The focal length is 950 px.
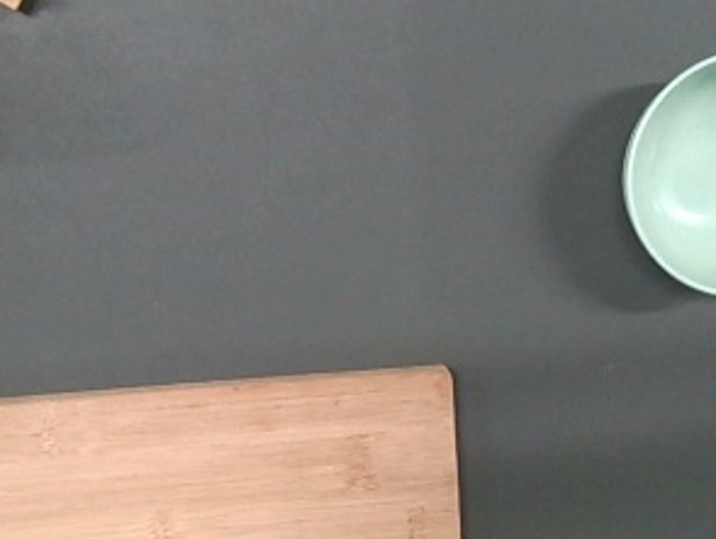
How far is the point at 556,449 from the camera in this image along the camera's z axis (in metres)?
0.591

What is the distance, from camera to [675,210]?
0.570 meters

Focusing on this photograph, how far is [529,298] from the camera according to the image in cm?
57.8

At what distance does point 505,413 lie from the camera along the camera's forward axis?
0.586 meters

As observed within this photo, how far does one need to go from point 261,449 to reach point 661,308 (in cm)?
26.1

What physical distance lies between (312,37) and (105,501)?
0.303 metres

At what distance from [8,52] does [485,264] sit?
0.996ft

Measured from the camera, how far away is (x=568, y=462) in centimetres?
59.3

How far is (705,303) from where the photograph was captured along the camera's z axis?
22.96 inches

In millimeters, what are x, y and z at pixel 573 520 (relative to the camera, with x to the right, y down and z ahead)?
(138, 161, 598)

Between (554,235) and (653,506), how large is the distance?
0.189 metres

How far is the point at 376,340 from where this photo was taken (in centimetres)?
57.6

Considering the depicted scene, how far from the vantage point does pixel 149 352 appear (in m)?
0.570

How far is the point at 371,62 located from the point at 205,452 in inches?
9.93

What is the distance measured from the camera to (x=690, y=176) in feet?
1.867

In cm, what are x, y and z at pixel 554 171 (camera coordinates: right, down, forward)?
(11.8, -5.8, 56.8)

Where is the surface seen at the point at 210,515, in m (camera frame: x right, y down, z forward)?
(-0.090, 0.151, 0.576)

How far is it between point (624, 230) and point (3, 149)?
37.2cm
